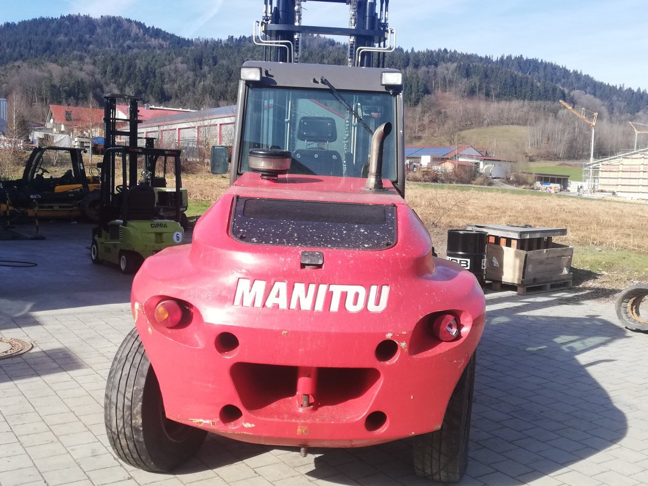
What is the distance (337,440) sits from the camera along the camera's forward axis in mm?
3418

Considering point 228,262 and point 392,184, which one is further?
point 392,184

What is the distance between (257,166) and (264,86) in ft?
4.98

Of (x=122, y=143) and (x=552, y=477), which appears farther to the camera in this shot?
(x=122, y=143)

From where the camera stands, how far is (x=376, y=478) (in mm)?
4184

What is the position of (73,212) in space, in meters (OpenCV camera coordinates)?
(-6.87, -0.83, 19.78)

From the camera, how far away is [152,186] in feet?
46.6

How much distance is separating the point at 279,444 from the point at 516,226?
29.3 feet

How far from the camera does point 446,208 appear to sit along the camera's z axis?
2576 cm

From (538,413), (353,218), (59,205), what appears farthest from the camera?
(59,205)

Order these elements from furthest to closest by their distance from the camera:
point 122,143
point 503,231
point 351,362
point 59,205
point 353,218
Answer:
point 122,143, point 59,205, point 503,231, point 353,218, point 351,362

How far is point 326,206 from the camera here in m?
4.20

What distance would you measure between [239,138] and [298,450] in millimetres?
2659

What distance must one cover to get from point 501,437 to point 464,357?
172 centimetres

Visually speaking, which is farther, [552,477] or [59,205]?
[59,205]

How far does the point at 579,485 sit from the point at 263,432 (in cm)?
202

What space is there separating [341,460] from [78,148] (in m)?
17.3

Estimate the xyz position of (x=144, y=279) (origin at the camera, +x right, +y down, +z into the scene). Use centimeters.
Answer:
(-94, 19, 376)

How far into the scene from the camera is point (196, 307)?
3441mm

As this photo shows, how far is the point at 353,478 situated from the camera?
4177 millimetres

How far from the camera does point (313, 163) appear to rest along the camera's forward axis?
18.8 ft

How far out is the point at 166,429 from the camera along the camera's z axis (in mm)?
4102

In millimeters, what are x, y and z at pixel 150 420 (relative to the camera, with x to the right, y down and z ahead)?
(-958, 981, 3965)
